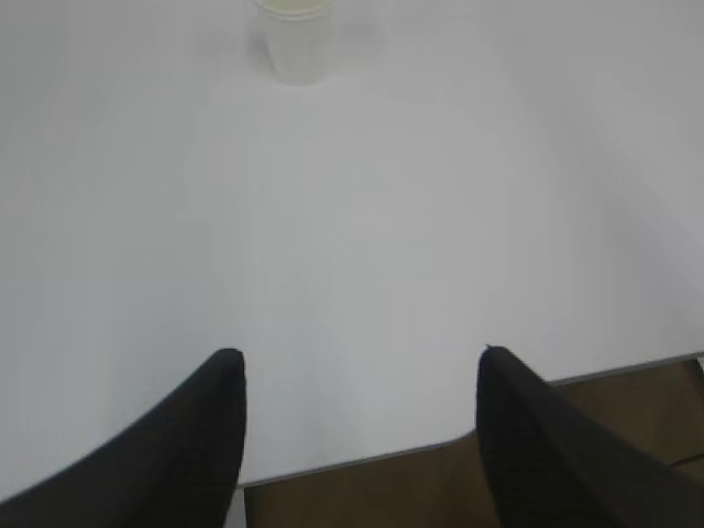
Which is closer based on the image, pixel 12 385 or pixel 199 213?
pixel 12 385

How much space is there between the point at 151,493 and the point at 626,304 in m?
0.388

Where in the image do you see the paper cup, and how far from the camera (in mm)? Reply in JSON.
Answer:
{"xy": [295, 42], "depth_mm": 473}

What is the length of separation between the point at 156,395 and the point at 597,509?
337 mm

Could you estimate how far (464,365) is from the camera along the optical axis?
0.366 meters

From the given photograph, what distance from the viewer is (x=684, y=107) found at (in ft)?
1.603

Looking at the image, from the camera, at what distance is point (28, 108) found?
49.1cm

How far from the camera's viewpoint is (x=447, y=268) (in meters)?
0.405

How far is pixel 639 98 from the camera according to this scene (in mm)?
494

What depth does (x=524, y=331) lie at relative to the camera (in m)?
0.378

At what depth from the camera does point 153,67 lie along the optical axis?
51.8 centimetres

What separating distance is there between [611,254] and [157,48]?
44.9 centimetres

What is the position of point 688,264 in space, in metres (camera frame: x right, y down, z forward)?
(0.250, 0.014, 0.406)

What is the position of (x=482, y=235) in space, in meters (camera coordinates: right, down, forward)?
(0.101, -0.008, 0.420)

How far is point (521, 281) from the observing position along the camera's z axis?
1.309 ft

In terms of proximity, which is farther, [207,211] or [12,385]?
[207,211]

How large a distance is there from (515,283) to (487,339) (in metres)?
0.051
